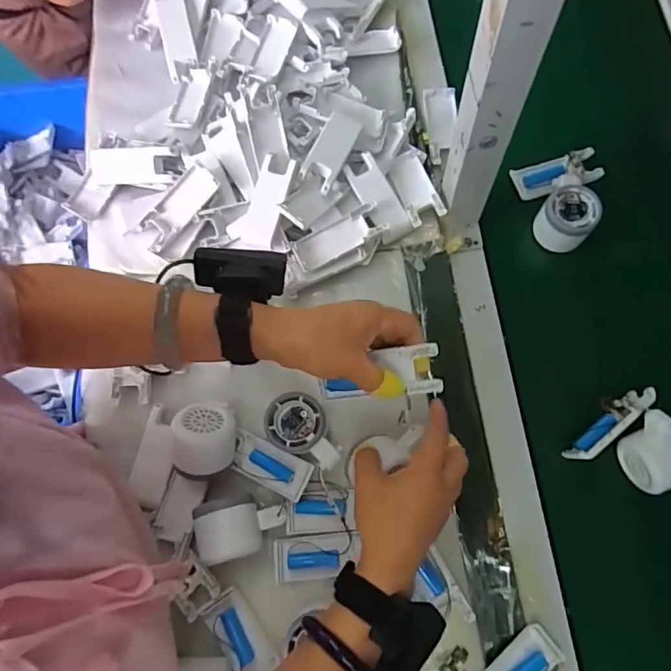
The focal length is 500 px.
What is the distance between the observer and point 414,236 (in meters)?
0.57

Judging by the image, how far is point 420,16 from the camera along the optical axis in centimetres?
68.8

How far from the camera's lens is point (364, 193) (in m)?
0.57

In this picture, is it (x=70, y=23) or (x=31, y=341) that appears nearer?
(x=31, y=341)

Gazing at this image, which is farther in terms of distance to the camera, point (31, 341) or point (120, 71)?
point (120, 71)

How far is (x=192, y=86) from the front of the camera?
619 mm

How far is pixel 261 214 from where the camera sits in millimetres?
545

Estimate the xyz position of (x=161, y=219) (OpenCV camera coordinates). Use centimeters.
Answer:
(-19.1, -12.7, 56.8)

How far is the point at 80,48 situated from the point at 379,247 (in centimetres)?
64.5

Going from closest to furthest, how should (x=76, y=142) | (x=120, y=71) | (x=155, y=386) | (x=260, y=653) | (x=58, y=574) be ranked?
(x=58, y=574), (x=260, y=653), (x=155, y=386), (x=120, y=71), (x=76, y=142)

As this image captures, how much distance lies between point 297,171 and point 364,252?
11.3 centimetres

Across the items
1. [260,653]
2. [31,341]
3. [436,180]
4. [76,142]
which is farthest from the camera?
[76,142]

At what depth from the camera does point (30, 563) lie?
9.49 inches

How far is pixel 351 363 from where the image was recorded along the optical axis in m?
0.37

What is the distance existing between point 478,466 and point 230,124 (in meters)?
0.48

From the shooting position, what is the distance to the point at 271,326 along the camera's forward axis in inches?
14.24

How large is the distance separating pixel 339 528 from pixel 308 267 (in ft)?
0.90

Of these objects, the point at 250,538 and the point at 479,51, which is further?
the point at 250,538

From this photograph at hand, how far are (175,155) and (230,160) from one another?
63mm

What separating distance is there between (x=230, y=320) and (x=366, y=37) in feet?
1.54

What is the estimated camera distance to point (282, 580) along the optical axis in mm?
465

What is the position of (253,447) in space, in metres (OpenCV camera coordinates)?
(-0.082, 0.114, 0.502)

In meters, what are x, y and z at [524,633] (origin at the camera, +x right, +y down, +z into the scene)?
(0.177, 0.278, 0.445)
